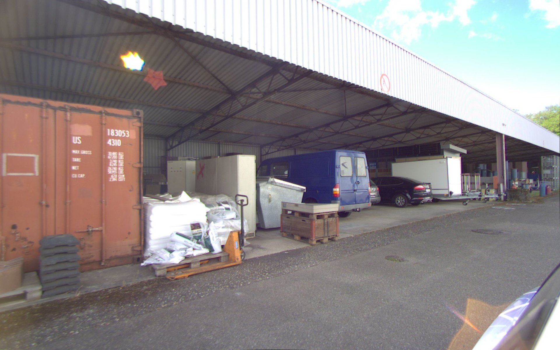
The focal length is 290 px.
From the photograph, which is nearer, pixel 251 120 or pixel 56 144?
pixel 56 144

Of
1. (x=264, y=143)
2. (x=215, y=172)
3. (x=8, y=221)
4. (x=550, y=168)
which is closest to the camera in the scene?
(x=8, y=221)

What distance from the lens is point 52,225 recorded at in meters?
4.32

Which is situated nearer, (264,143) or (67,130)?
(67,130)

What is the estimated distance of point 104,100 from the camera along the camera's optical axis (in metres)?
12.2

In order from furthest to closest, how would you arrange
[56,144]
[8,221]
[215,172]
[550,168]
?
[550,168], [215,172], [56,144], [8,221]

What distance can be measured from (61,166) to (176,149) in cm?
1521

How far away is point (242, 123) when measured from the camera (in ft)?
56.7

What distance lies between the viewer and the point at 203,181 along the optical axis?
8.60 meters

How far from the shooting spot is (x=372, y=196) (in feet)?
40.2

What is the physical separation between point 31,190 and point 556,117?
86194 millimetres

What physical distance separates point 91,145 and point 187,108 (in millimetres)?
9512

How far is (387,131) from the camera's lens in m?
22.6

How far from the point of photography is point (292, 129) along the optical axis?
19.5 meters

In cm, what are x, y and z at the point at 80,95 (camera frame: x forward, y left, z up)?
(1151, 777, 290)

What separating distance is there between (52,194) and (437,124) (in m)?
23.4

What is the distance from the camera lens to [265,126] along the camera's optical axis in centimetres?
1834

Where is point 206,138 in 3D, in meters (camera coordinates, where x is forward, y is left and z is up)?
(20.41, 4.89, 2.25)

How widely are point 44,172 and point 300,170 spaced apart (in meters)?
7.21

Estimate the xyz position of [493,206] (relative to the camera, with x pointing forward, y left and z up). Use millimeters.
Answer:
(13450, -10099, -1568)

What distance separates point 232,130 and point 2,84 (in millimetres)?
10730

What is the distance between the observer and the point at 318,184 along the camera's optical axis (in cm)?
939

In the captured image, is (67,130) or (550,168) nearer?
(67,130)
